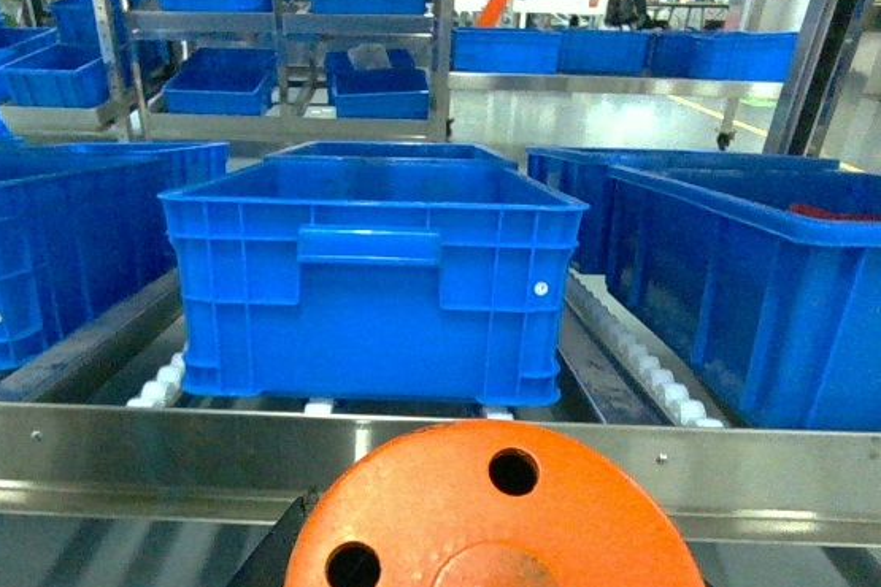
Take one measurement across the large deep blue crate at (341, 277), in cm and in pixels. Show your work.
Actual size ≈ 29.0 cm
Opposite edges: (180, 272), (562, 285)
Size in pixels = √((562 - 180)² + (285 - 272)²) = 382 px
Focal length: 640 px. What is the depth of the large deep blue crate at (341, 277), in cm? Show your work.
Depth = focal length · actual size / size in pixels = 640 · 29.0 / 382 = 48.6 cm
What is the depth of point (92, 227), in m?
0.68
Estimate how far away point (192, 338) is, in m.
0.51
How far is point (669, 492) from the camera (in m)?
0.48
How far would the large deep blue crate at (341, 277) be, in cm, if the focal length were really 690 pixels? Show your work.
Depth = focal length · actual size / size in pixels = 690 · 29.0 / 382 = 52.4 cm
